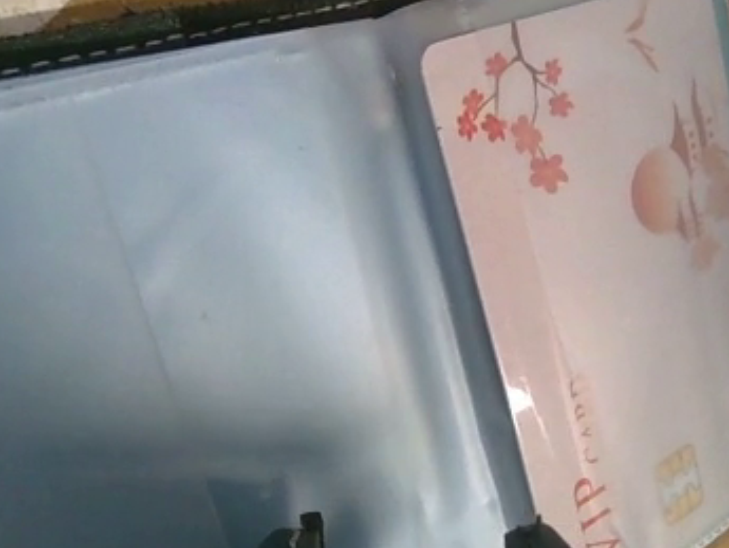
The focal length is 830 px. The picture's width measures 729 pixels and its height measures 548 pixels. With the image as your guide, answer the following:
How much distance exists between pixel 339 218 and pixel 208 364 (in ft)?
0.077

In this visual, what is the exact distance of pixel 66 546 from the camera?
0.086 m

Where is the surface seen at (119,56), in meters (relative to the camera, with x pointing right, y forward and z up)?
(-0.027, 0.094, 0.024)

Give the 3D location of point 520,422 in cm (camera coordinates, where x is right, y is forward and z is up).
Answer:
(2.1, 11.1, -2.0)

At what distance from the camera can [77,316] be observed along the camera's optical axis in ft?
0.284

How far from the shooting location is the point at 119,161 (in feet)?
0.290

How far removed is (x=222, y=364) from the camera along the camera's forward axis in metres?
0.094

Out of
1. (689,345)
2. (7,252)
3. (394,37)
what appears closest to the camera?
(7,252)

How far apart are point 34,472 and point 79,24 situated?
48mm

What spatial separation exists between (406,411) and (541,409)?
0.065 ft

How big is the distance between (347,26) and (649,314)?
0.061m

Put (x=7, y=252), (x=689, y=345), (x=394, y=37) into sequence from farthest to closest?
(x=689, y=345) → (x=394, y=37) → (x=7, y=252)

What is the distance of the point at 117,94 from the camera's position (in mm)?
88

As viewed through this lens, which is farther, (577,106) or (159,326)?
(577,106)

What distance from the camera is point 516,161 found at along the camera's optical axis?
0.109 metres

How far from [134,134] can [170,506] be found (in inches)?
1.59

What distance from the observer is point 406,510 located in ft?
0.350

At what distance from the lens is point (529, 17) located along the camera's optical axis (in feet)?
0.361

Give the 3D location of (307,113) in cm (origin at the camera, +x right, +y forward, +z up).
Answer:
(-0.7, 9.9, 1.9)

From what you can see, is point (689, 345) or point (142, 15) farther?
point (689, 345)

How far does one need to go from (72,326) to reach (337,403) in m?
0.032

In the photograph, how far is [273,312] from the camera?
0.097 metres

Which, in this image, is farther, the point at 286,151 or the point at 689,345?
the point at 689,345
